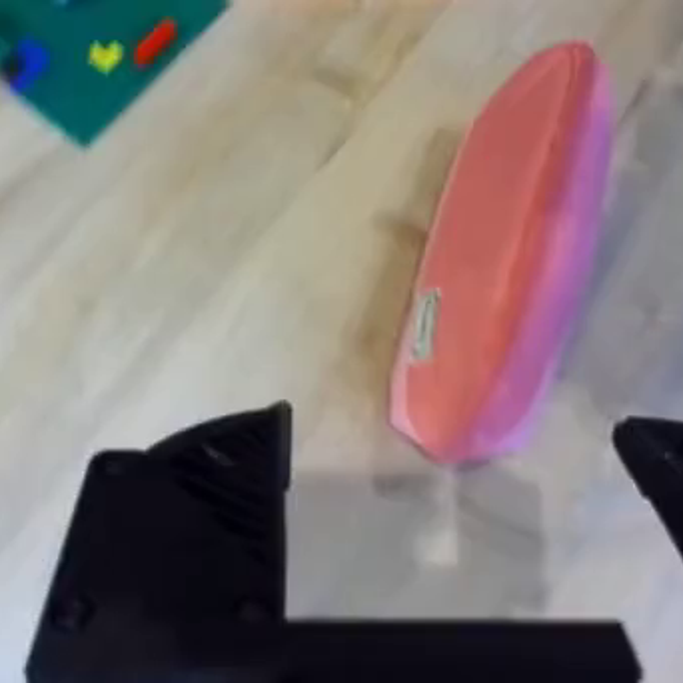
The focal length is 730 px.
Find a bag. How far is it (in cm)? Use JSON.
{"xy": [508, 252], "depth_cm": 32.4}
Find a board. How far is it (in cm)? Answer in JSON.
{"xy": [68, 48], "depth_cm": 44.5}
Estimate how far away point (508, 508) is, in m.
0.39
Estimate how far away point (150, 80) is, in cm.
44.3
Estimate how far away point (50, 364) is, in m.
0.40
